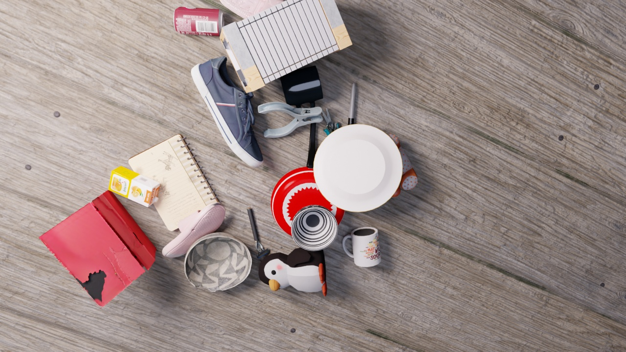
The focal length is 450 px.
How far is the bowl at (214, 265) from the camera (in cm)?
122.2
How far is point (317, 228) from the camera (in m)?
1.143
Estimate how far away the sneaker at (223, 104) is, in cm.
113.3
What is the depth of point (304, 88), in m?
1.105
